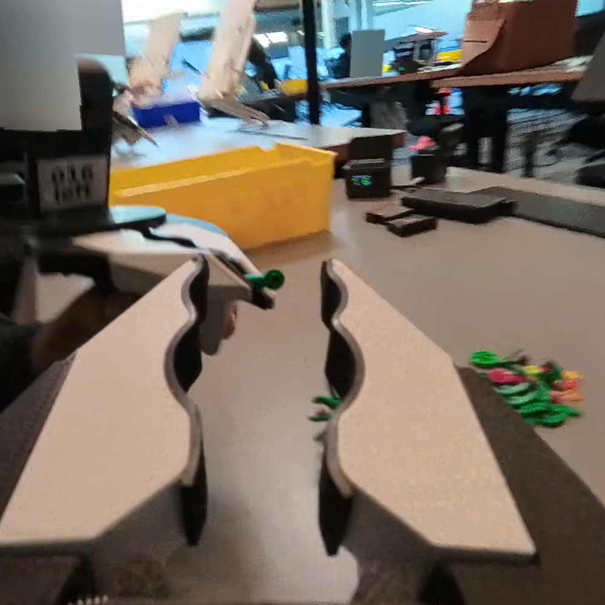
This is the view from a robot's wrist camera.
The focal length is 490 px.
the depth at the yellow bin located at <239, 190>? It's roughly 59.6 centimeters from the lens.
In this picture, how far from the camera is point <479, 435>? Roughly 8.0 centimeters.
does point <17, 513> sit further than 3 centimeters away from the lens yes
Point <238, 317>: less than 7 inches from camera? no
